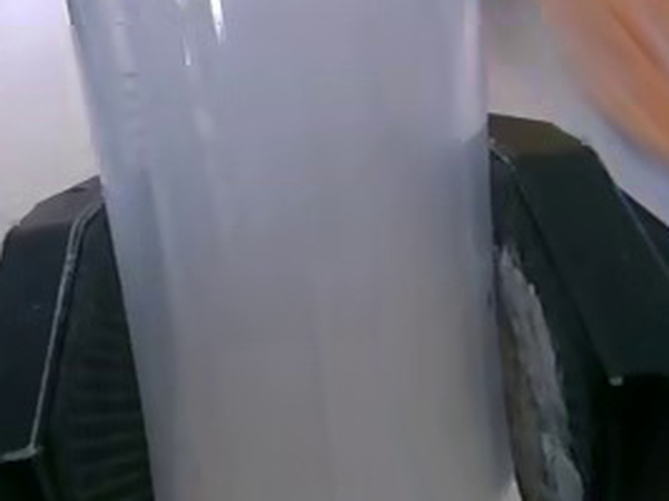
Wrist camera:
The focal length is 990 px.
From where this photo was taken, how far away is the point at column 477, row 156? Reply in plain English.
The camera is separated from the point at column 477, row 156 by 8.1 cm.
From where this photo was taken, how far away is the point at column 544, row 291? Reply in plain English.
The camera is separated from the point at column 544, row 291 by 7.3 cm.
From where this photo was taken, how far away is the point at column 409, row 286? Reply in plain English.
The camera is separated from the point at column 409, row 286 by 8.0 cm.
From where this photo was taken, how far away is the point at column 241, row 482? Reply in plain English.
The camera is separated from the point at column 241, row 482 by 8.3 cm.
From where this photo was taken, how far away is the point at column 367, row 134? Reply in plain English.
The camera is separated from the point at column 367, row 134 by 7.6 cm.
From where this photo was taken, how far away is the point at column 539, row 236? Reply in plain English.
The camera is separated from the point at column 539, row 236 by 7.3 cm.
